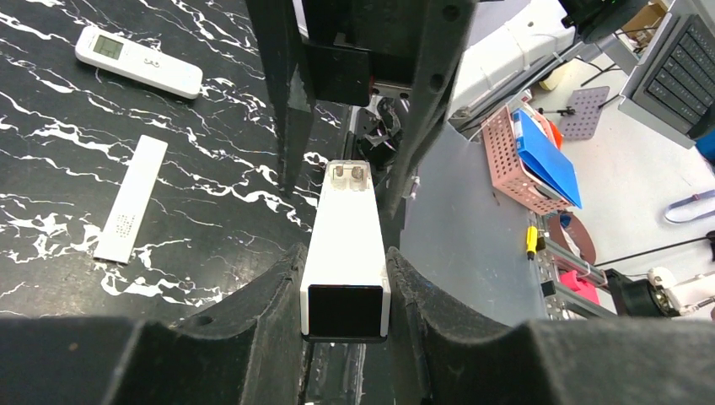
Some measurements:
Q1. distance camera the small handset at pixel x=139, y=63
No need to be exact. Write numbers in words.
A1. forty-three centimetres

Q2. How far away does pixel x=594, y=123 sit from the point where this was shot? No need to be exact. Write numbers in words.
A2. two hundred fifty-six centimetres

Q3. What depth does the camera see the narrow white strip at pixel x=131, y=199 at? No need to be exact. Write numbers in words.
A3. thirty-eight centimetres

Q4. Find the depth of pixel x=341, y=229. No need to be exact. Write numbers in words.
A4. fifteen centimetres

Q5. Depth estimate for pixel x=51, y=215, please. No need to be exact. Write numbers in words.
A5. thirty-three centimetres

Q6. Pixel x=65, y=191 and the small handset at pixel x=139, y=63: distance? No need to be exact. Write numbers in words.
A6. eighteen centimetres

